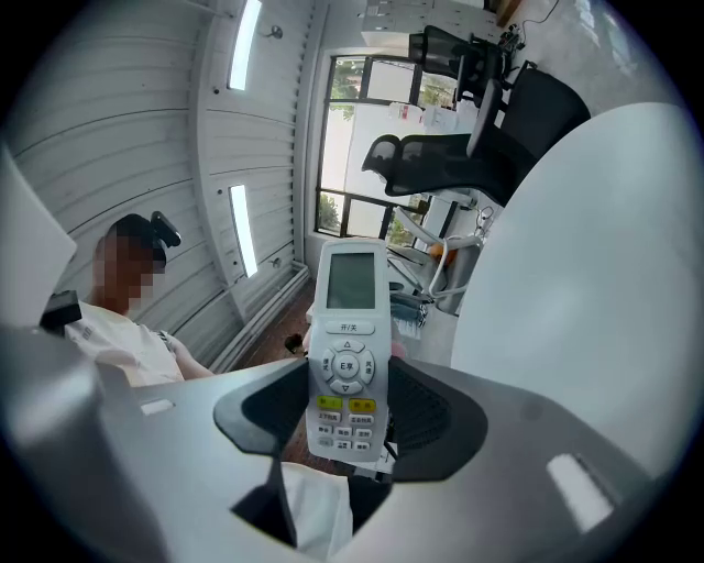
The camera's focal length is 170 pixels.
Please report how much more distance separates the camera from the spot at (310, 213) than from the spot at (270, 146). Just about 1.32m.
what depth is the spot at (252, 297) at 2.68m, roughly.
What is the direct line distance between the spot at (240, 349) and the spot at (270, 146)? About 3.05m, straight-line.
